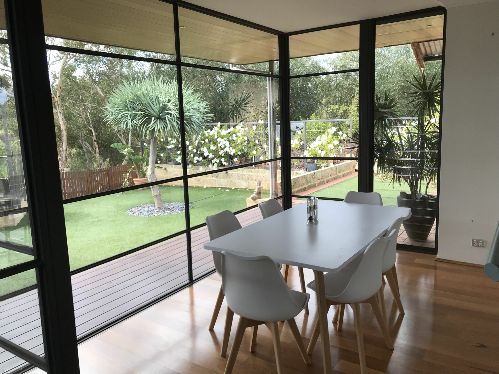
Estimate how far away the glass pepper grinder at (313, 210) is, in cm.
344.1
